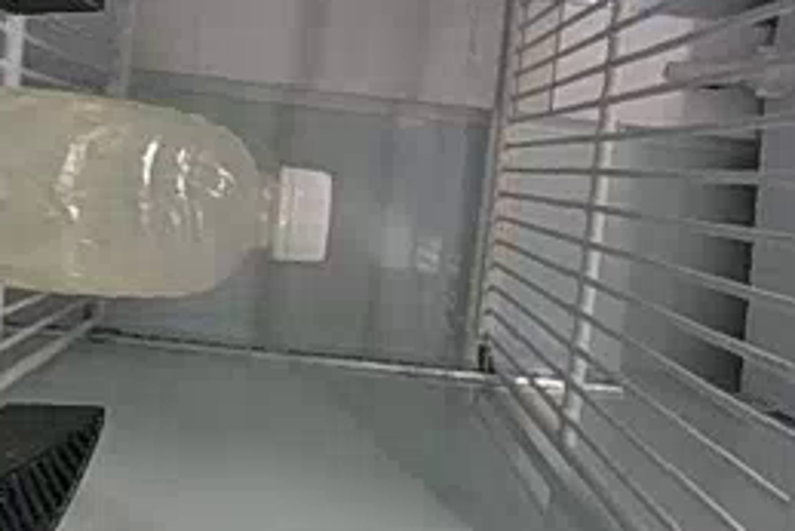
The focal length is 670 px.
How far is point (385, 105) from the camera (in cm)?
49.3
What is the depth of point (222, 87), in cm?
48.6
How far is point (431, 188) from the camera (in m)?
0.501
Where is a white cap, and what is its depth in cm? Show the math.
Position in the image: (299, 247)
Opposite edges: (297, 259), (308, 170)
Size in the image = √((308 - 297)² + (259 - 170)²) = 90 px
Actual size ≈ 2.9 cm
Distance from the camera = focal length · actual size / size in the image = 670 · 2.9 / 90 = 21.6 cm
